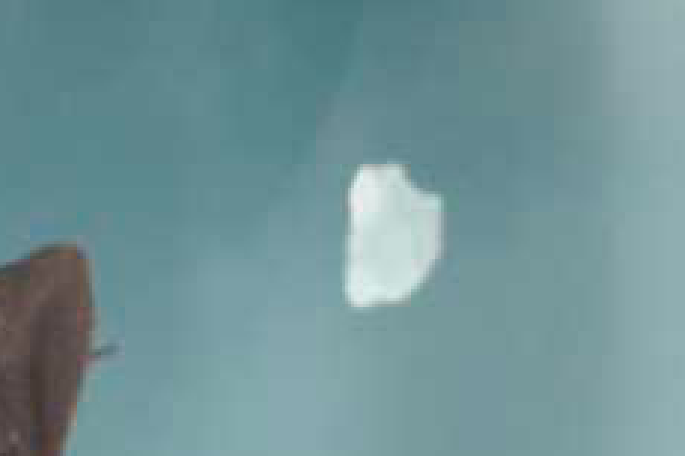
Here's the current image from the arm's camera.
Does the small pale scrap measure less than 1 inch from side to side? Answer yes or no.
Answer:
yes
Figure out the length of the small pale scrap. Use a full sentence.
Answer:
The length of the small pale scrap is about 0.7 inches.
